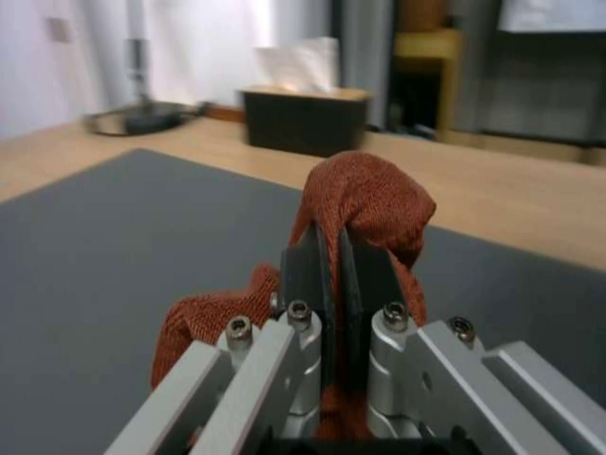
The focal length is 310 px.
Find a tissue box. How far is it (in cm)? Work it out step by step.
Pixel: (318, 124)
Edge pixels: (245, 119), (366, 123)
Size in the image = √((366 − 245)² + (123 − 119)²) = 121 px
Actual size ≈ 22.8 cm
Depth = focal length × actual size ÷ size in the image = 310 × 22.8 ÷ 121 = 58.4 cm
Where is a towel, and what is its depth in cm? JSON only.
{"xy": [354, 190], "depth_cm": 13.4}
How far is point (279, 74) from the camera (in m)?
0.549
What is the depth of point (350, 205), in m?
0.131
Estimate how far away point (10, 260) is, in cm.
35.4
